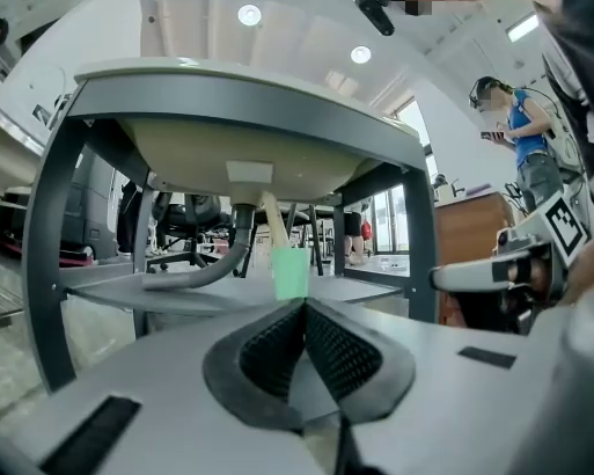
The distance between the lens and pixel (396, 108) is 390 cm.
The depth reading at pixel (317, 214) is 235 cm.
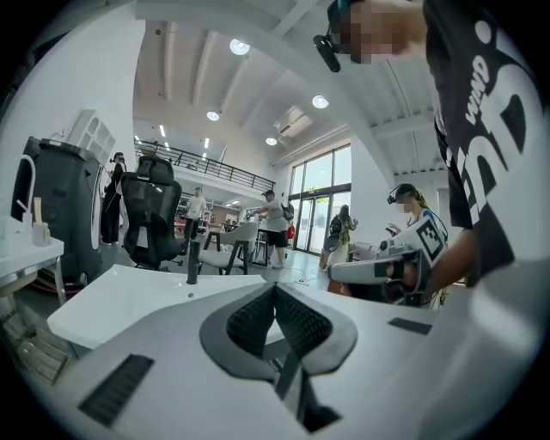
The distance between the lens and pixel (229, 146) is 537 cm.
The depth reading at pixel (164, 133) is 443 cm.
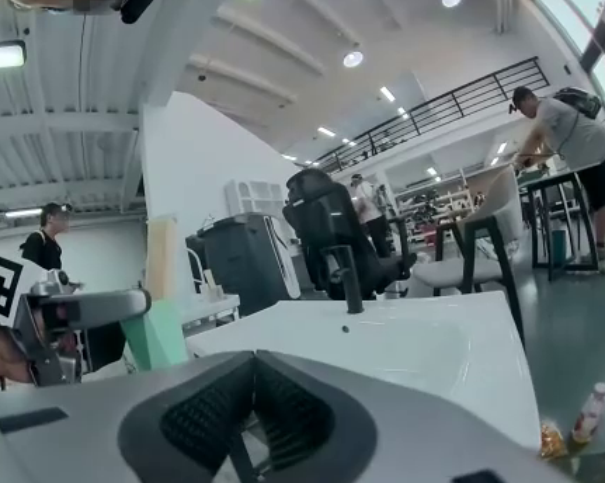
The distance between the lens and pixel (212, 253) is 159 cm.
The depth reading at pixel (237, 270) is 150 cm.
